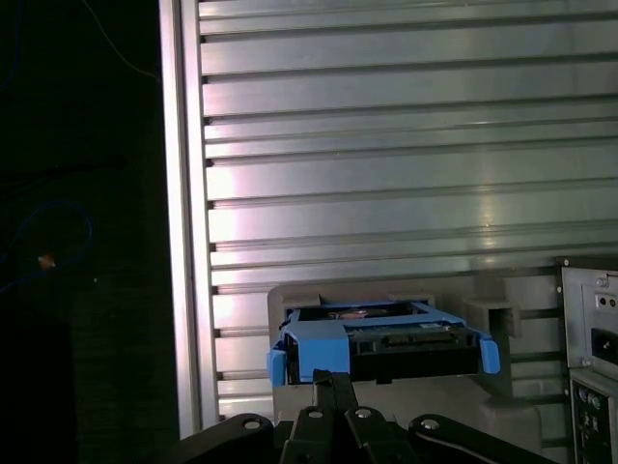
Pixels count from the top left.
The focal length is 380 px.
Say the depth of point 596,62. Give it in inches. Round it.
Answer:
14
Work out whether point 80,73 or point 356,294 is the more distant one.
Answer:
point 80,73
Could you estimate how far point 548,332 is from the camera, in inches? Round it.
Answer:
14
Does point 252,135 appear closer to the camera than point 37,153 in this picture? Return a boolean.
Answer:
true
I'd like the distance from the camera to point 593,350. Give it in inches. Round it.
Answer:
13
